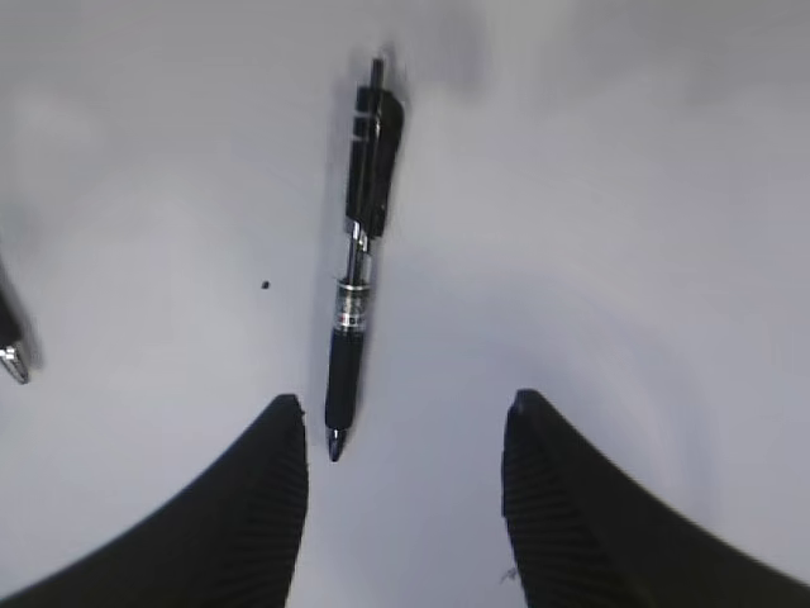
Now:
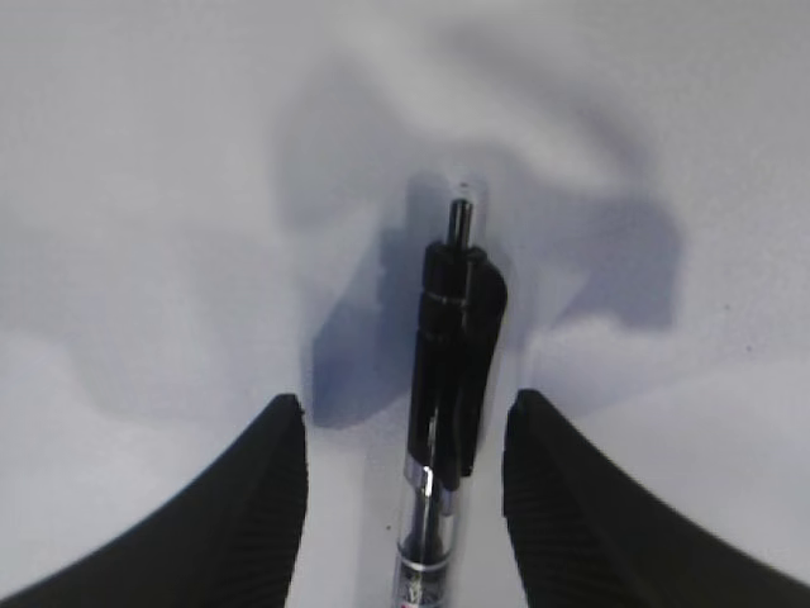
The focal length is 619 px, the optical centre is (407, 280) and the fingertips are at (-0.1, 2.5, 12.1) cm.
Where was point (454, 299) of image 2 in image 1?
[373, 115]
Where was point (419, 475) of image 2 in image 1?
[350, 226]
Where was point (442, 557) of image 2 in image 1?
[364, 284]
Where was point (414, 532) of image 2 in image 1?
[348, 270]
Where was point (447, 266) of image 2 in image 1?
[369, 95]
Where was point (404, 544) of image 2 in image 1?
[341, 276]
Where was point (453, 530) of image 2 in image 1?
[372, 269]
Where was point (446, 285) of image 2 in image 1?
[368, 106]
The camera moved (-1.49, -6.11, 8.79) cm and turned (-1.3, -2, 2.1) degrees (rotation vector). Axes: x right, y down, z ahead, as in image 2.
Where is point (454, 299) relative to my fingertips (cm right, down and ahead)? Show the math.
In image 1: (373, 115)
Lens distortion: small
Corrected for the turn = (373, 115) rotated by (1.3, 2, -2.1) degrees = (388, 101)
Shift in y = 101 - 299 = -198 px
Pixels from centre = 101 - 280 = -179 px
Depth = (focal length · move down - pixels from centre · move ahead) / shift = (619 · (-6.11) - (-179) · 8.79) / (-198) = (-3782.09 - (-1573.41)) / (-198) = -2208.68 / (-198) = 11.2 cm
Right of the camera = (x - centre x) · depth / focal length = (454 - 407) · 11.2 / 619 = 0.9 cm
Down from the camera = (y - centre y) · depth / focal length = (299 - 280) · 11.2 / 619 = 0.3 cm
From the fingertips = (right, down, depth) - fingertips = (0.9, 0.3, 11.2) - (-0.1, 2.5, 12.1) = (1.0, -2.2, -0.9) cm
Between the fingers? no
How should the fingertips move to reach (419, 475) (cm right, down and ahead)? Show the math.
In image 1: (350, 226)
Lens distortion: small
Corrected for the turn = (350, 226) rotated by (1.3, 2, -2.1) degrees = (369, 214)
Shift in y = 214 - 475 = -261 px
Pixels from centre = 214 - 280 = -66 px
Depth = (focal length · move down - pixels from centre · move ahead) / shift = (619 · (-6.11) - (-66) · 8.79) / (-261) = (-3782.09 - (-580.14)) / (-261) = -3201.95 / (-261) = 12.3 cm
Right of the camera = (x - centre x) · depth / focal length = (419 - 407) · 12.3 / 619 = 0.2 cm
Down from the camera = (y - centre y) · depth / focal length = (475 - 280) · 12.3 / 619 = 3.9 cm
From the fingertips = (right, down, depth) - fingertips = (0.2, 3.9, 12.3) - (-0.1, 2.5, 12.1) = (0.3, 1.4, 0.2) cm
Between the fingers? maybe
